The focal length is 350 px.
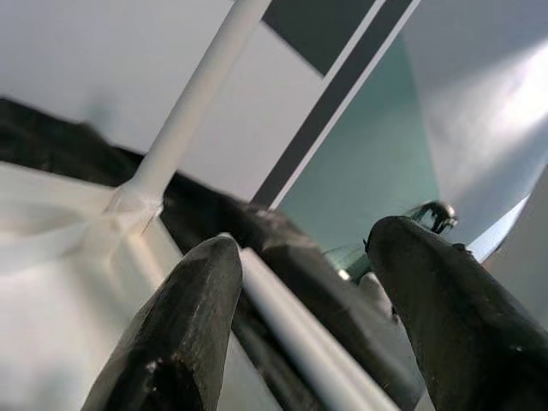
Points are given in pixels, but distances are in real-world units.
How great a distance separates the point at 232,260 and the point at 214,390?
0.032 m

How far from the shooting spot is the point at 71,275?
279 mm

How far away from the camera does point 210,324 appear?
67mm

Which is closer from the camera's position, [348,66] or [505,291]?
[505,291]

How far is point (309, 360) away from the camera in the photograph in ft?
1.238

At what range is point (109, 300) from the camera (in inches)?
11.24

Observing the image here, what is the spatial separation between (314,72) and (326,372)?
2.185 ft

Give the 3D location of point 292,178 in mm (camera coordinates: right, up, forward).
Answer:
(39, 72, 958)

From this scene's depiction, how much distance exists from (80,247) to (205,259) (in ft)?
0.876

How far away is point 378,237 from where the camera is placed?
0.101m

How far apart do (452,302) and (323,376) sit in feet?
1.130

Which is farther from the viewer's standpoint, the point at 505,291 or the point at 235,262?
the point at 235,262

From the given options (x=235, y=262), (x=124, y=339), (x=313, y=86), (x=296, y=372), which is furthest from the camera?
(x=313, y=86)

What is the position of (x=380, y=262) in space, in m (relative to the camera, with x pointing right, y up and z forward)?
(0.029, -0.017, 0.098)

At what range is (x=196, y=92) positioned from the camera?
331mm

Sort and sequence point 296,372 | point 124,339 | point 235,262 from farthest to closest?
1. point 296,372
2. point 235,262
3. point 124,339

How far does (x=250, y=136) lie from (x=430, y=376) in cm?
76.5

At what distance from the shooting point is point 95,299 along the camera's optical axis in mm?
280

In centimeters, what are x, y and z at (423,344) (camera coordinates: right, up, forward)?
(3.1, -3.0, 7.3)

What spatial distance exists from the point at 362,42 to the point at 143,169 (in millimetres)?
735

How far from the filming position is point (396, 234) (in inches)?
3.66

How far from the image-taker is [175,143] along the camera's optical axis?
13.29 inches

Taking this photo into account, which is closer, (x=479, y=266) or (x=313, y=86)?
(x=479, y=266)
